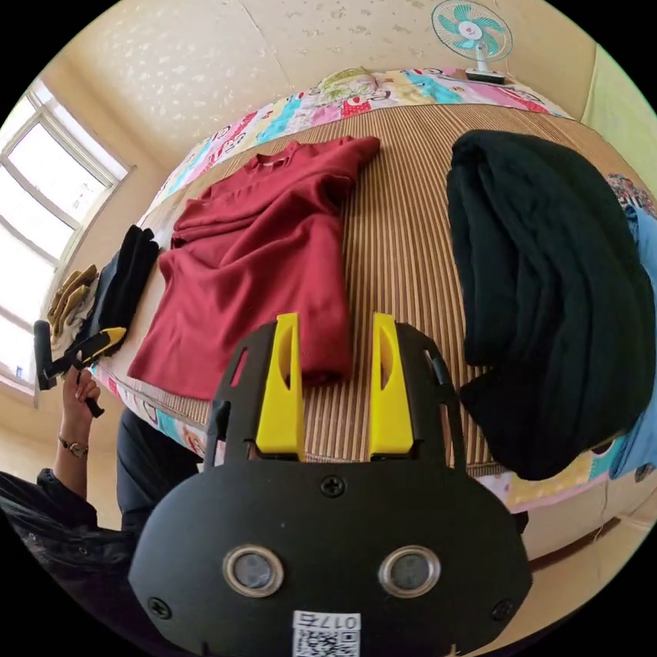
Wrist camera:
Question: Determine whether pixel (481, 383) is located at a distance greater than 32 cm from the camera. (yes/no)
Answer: no

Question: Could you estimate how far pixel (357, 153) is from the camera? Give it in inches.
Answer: 13.7 in

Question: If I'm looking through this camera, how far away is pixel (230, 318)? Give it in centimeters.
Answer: 32.1 cm

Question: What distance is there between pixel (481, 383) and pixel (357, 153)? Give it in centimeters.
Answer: 45.0 cm

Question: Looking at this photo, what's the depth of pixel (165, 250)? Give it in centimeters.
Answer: 56.3 cm

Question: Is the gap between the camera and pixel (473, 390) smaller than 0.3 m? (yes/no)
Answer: yes

